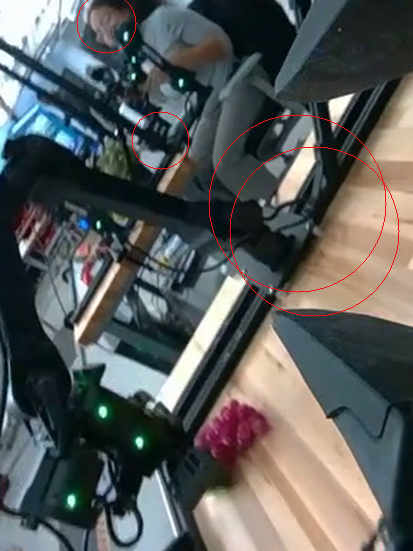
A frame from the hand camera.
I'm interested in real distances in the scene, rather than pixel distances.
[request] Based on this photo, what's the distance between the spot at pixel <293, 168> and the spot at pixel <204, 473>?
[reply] roughly 19.6 inches
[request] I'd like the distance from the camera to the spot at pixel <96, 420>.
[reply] Close to 19.9 inches.
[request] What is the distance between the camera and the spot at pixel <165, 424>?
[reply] 22.7 inches.
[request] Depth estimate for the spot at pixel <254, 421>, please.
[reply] Around 23.3 inches.
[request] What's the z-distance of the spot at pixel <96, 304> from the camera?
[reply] Looks like 67.8 inches.
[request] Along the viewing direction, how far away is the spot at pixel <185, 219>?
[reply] The camera is 24.8 inches from the spot at pixel <185, 219>.
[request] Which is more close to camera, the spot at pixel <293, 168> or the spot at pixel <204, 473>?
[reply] Should be the spot at pixel <204, 473>.
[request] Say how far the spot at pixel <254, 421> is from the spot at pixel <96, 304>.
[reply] Estimated: 48.2 inches.
